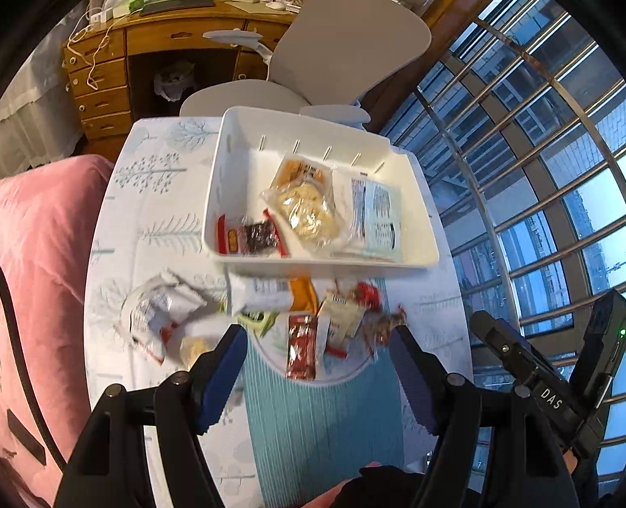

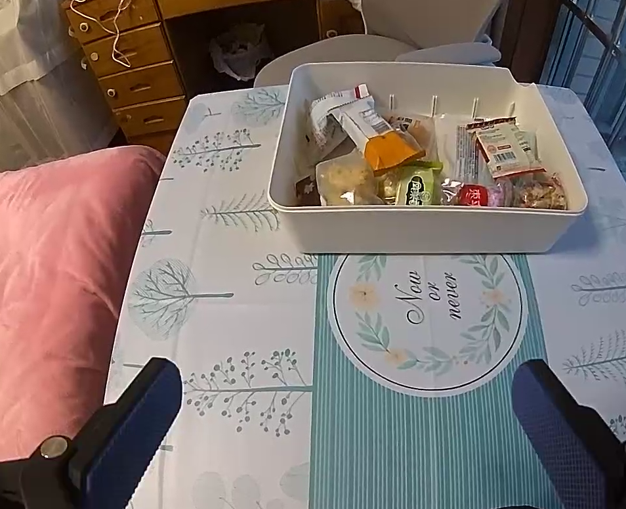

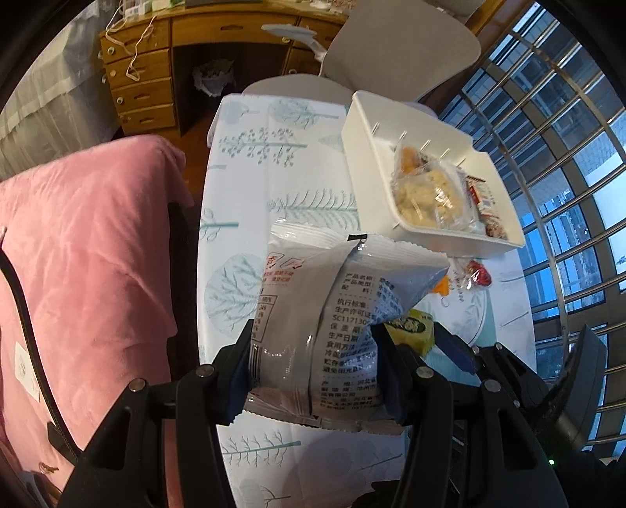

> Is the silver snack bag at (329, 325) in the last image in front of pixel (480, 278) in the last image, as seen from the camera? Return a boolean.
True
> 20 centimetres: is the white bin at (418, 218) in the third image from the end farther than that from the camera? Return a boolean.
True
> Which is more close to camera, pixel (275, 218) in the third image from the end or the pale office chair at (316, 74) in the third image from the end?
Pixel (275, 218) in the third image from the end.
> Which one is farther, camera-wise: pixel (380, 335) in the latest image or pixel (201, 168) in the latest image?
Pixel (201, 168) in the latest image.
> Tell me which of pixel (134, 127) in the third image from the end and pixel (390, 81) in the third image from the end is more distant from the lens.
Pixel (390, 81) in the third image from the end.
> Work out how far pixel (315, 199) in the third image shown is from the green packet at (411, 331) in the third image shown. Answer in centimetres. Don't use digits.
Twenty centimetres.
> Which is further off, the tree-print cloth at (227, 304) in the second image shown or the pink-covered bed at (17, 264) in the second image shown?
The pink-covered bed.
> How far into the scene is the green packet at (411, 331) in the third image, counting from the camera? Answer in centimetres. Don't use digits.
Sixteen centimetres.
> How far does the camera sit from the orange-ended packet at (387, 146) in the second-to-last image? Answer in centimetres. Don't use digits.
Thirty-seven centimetres.
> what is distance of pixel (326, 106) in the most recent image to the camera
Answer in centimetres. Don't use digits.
Thirty-eight centimetres.
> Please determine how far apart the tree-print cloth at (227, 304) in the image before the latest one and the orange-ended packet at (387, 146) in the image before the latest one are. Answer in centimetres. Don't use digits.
Twenty-two centimetres.
